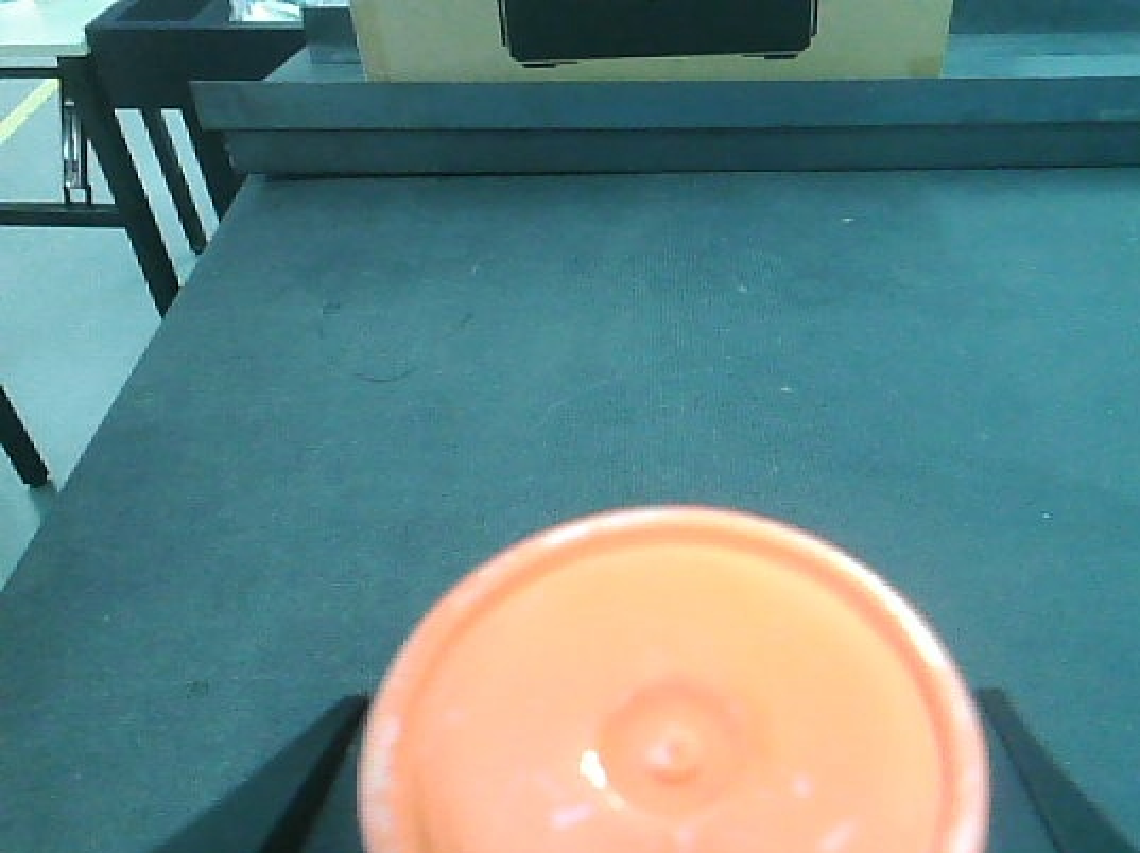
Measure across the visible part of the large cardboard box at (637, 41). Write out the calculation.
True size ≈ 44.7 cm
Endpoints: (359, 41), (945, 41)
Size in the image = 945 - 359 = 586 px
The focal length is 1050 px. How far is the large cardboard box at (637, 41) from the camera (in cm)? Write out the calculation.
Distance from the camera = focal length · true size / size in the image = 1050 · 44.7 / 586 = 80.1 cm
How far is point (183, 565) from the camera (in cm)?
56.2
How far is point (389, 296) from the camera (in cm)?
75.0
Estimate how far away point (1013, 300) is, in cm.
73.3
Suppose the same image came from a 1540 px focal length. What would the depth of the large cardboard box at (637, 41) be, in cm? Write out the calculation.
Distance from the camera = focal length · true size / size in the image = 1540 · 44.7 / 586 = 117.5 cm
